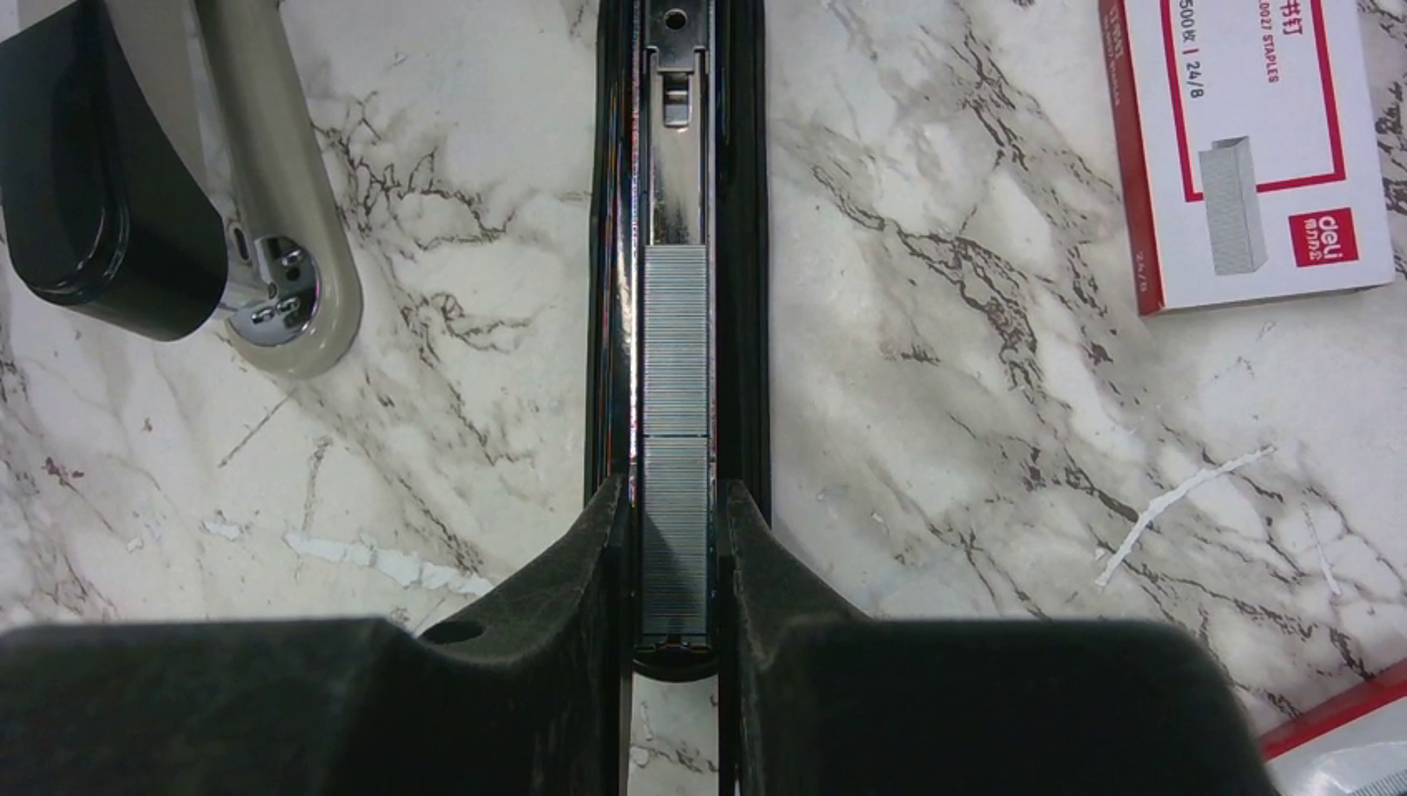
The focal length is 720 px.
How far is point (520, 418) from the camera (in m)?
0.175
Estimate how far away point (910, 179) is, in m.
0.158
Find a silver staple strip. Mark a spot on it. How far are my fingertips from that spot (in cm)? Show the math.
Where the fingertips would meet: at (682, 493), depth ≈ 14.9 cm
Silver staple strip: at (676, 264), depth ≈ 13.5 cm
Forward = object depth − fingertip depth = 13.5 − 14.9 = -1.4 cm
Right of the fingertips ≈ -0.1 cm
Down from the fingertips ≈ -4.5 cm
Straight-line distance = √(forward² + right² + down²) = √((-1.4)² + (-0.1)² + (-4.5)²) = 4.7 cm
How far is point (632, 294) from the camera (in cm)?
13.6
